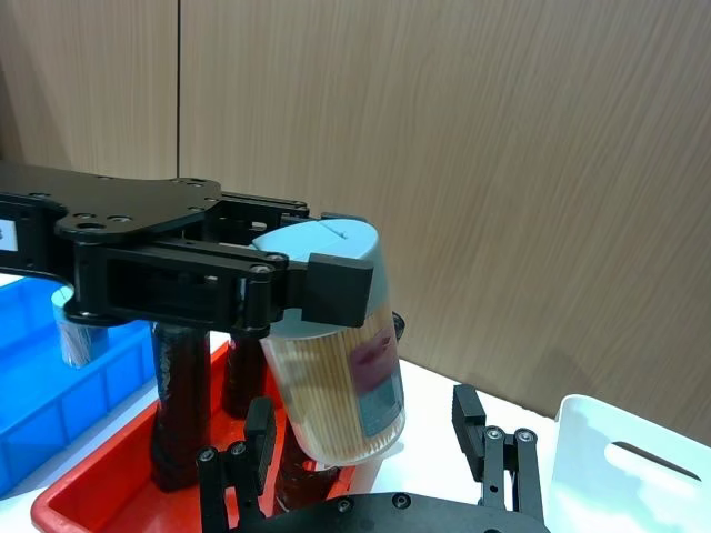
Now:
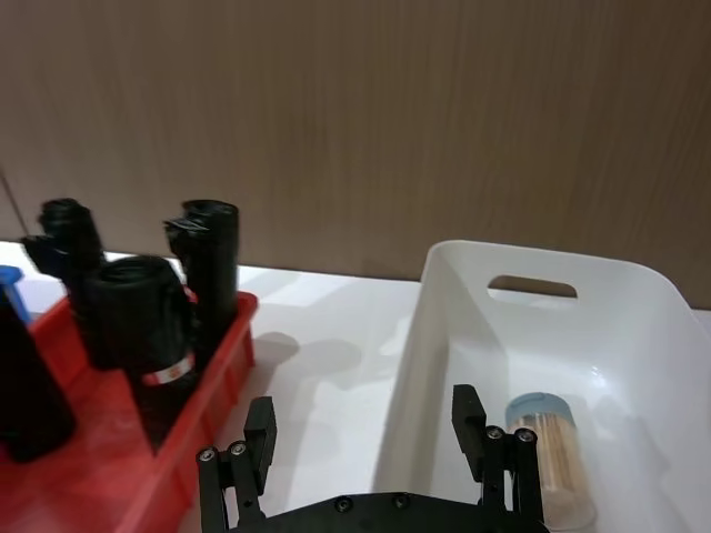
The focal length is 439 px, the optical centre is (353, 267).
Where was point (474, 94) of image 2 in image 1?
[631, 260]
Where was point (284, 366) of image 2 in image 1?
[390, 462]
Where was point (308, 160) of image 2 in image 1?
[451, 270]
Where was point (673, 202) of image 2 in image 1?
out of view
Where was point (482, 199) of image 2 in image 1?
[610, 352]
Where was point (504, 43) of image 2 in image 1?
[675, 225]
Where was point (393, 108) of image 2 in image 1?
[548, 250]
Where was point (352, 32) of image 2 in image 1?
[530, 179]
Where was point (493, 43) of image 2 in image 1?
[664, 222]
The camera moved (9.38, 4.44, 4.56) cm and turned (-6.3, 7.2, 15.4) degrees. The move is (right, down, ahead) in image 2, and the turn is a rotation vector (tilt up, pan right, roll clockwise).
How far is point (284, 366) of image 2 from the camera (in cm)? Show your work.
Same point in image 1: (390, 462)
Lens distortion: small
With the camera's turn undone = (390, 462) rotated by (6.3, -7.2, -15.4) degrees = (377, 397)
Disparity in x = 377 - 284 = 93 px
Pixels from centre = 377 - 353 = 24 px
Depth = (focal length * move right - pixels from centre * move ahead) / disparity = (439 * 9.38 - 24 * 4.56) / 93 = (4117.82 - 109.44) / 93 = 4008.38 / 93 = 43.1 cm
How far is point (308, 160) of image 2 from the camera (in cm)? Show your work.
Same point in image 1: (451, 270)
Lens distortion: small
With the camera's turn undone = (451, 270) rotated by (6.3, -7.2, -15.4) degrees = (386, 204)
Disparity in x = 386 - 308 = 78 px
Pixels from centre = 386 - 353 = 33 px
Depth = (focal length * move right - pixels from centre * move ahead) / disparity = (439 * 9.38 - 33 * 4.56) / 78 = (4117.82 - 150.48) / 78 = 3967.34 / 78 = 50.9 cm
